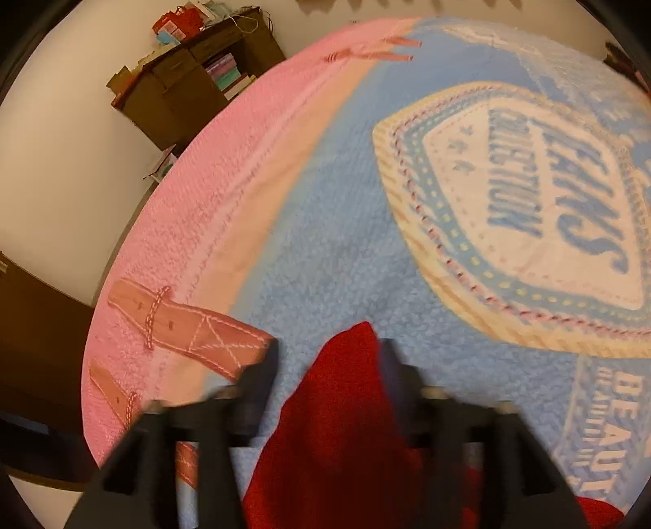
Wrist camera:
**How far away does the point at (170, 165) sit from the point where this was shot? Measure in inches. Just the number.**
50.0

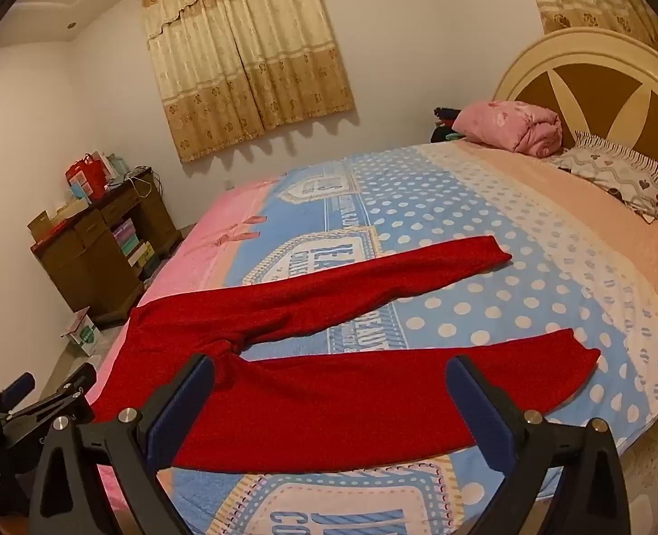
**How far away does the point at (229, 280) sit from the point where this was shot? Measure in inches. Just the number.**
26.8

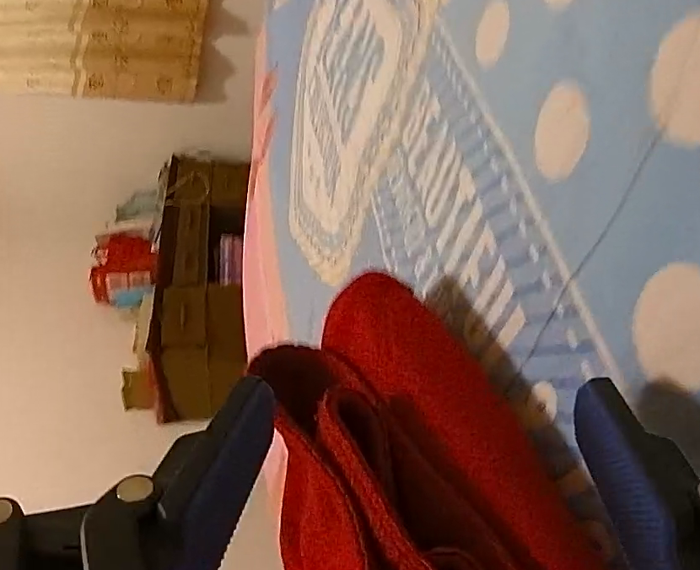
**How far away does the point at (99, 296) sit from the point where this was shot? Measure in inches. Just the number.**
96.6

